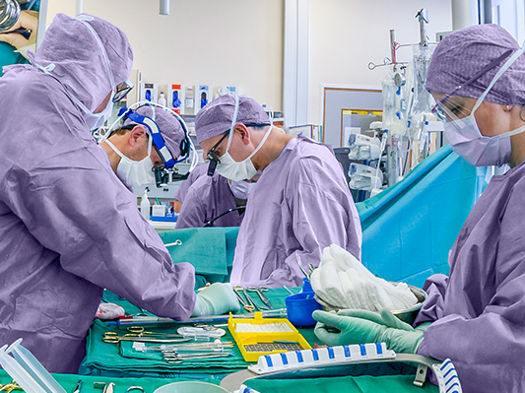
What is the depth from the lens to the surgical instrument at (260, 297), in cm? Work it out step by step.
Opposite edges: (248, 287), (272, 307)
Physical span parallel to the image plane: about 10.8 cm
Span in pixels = sqrt((272 - 248)^2 + (307 - 287)^2) = 31 px
Focal length: about 580 px
Depth = focal length * physical span / span in pixels = 580 * 10.8 / 31 = 202.1 cm
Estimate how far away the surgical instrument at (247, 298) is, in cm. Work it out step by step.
Opposite edges: (240, 286), (257, 310)
Physical span parallel to the image plane: about 9.6 cm
Span in pixels = sqrt((257 - 240)^2 + (310 - 286)^2) = 29 px
Depth = focal length * physical span / span in pixels = 580 * 9.6 / 29 = 192.0 cm
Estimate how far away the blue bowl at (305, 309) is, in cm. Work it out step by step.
Opposite edges: (285, 307), (322, 307)
Physical span parallel to the image plane: about 9.8 cm
Span in pixels = 322 - 285 = 37 px
Depth = focal length * physical span / span in pixels = 580 * 9.8 / 37 = 153.6 cm
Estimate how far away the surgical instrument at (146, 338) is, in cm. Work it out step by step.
Opposite edges: (102, 339), (191, 339)
Physical span parallel to the image plane: about 21.8 cm
Span in pixels = 191 - 102 = 89 px
Depth = focal length * physical span / span in pixels = 580 * 21.8 / 89 = 142.1 cm
